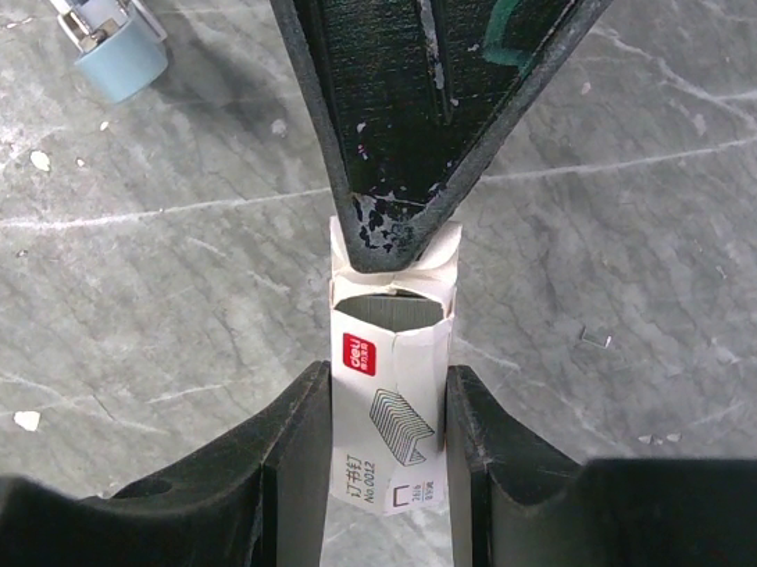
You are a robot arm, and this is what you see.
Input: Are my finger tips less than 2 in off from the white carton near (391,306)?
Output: Yes.
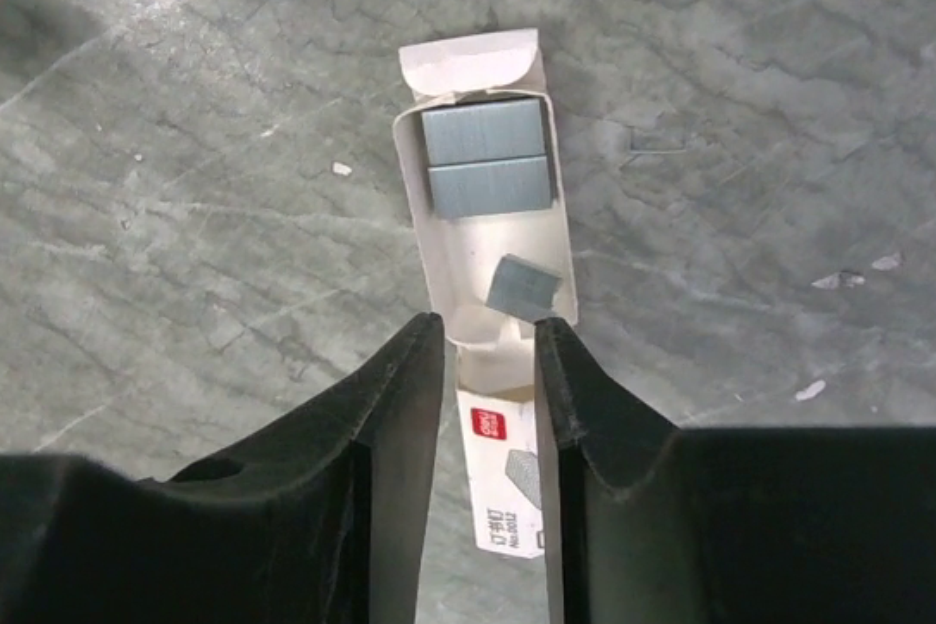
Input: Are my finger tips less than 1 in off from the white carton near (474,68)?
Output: No.
